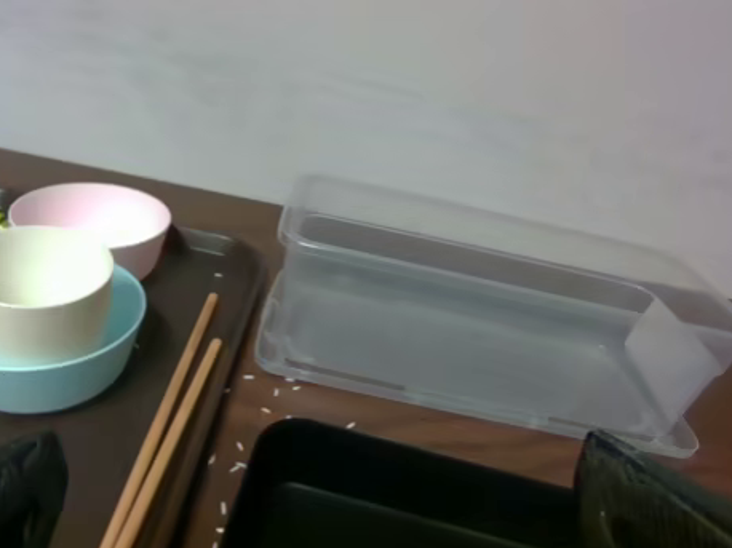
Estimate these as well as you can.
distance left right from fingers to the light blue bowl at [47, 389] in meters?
0.146 metres to the left
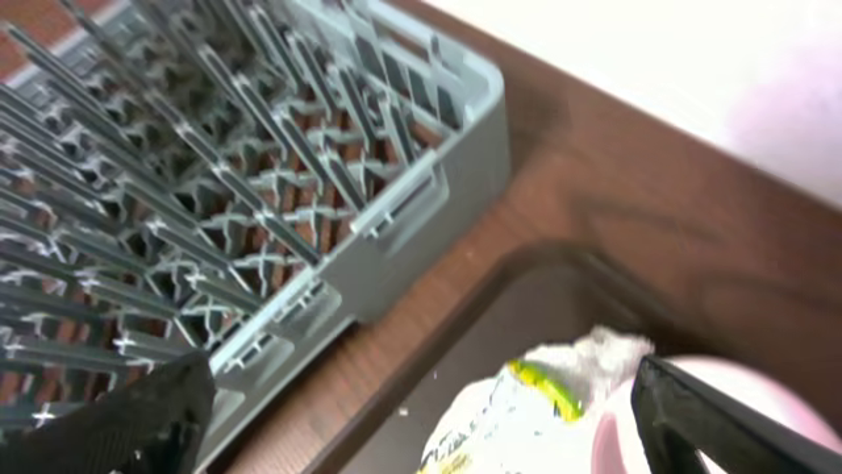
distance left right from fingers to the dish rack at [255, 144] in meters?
0.148 metres to the left
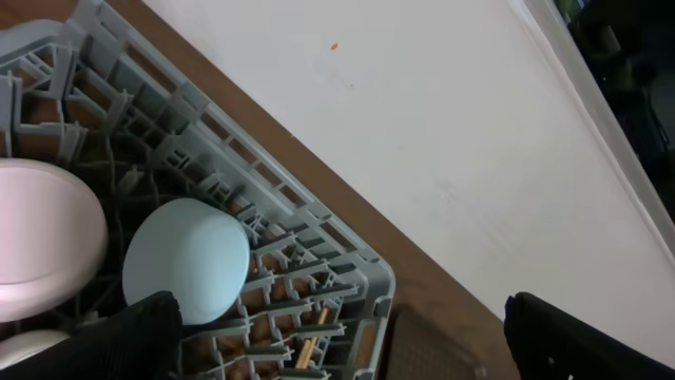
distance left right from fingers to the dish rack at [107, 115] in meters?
0.236 metres to the left
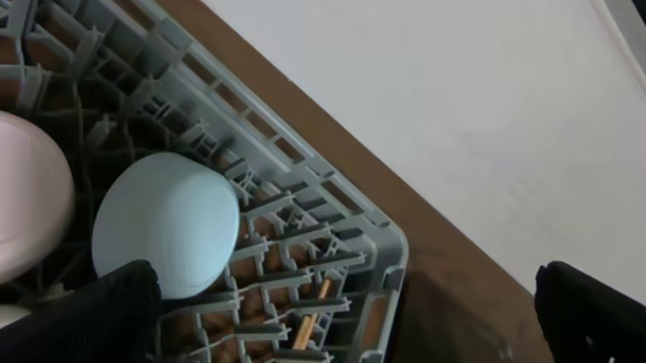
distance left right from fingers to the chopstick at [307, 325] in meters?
0.040 metres to the left
